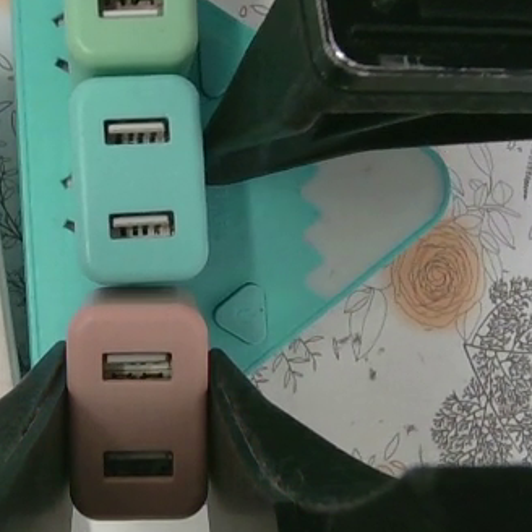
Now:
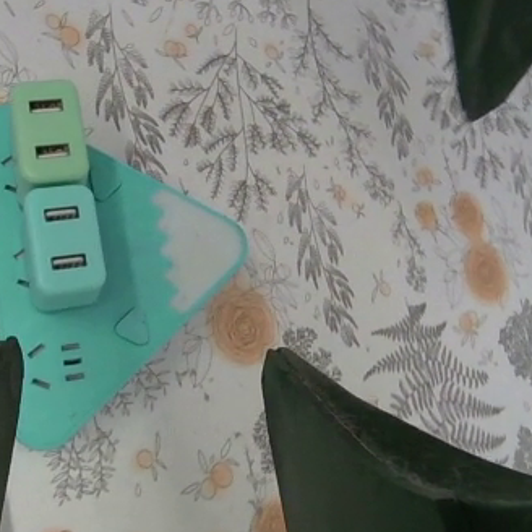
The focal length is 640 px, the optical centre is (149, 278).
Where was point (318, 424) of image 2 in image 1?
on the gripper
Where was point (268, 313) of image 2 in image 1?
[473, 256]
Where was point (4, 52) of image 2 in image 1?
out of view
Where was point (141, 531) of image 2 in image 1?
out of view
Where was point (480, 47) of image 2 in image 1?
moved
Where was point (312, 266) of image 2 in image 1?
out of view
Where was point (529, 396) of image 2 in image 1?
out of view
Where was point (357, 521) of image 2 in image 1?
on the gripper
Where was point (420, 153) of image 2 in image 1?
out of view
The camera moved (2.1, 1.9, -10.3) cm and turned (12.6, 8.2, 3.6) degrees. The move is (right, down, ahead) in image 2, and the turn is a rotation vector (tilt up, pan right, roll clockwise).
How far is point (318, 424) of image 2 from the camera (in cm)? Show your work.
Same point in image 1: it moves with the camera, so can't triangulate
Depth by eye ≈ 10.1 cm
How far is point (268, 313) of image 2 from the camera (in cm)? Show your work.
Same point in image 1: (473, 256)
Lens distortion: small
Without the rotation = (473, 256) rotated by (-12.6, -8.2, -3.6) degrees = (371, 379)
Disparity in x = 371 - 268 = 103 px
Pixels from centre = 371 - 149 = 222 px
Depth = (focal length × move right - pixels from centre × move ahead) / disparity = (640 × 2.1 - 222 × (-10.3)) / 103 = (1344 - (-2286.6)) / 103 = 3630.6 / 103 = 35.2 cm
